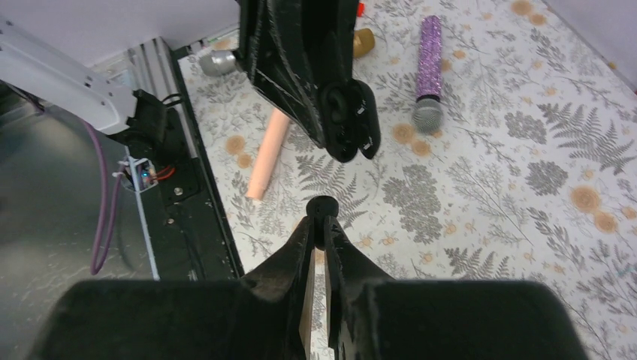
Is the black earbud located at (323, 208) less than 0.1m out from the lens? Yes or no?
no
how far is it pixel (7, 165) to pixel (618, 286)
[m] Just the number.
1.090
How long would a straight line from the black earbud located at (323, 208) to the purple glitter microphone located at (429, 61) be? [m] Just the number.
0.505
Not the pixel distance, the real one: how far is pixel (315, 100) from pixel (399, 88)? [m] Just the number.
0.400
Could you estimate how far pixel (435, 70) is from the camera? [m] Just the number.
0.552
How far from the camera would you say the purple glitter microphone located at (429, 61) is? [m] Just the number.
0.562
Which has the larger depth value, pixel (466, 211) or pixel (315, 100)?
pixel (466, 211)
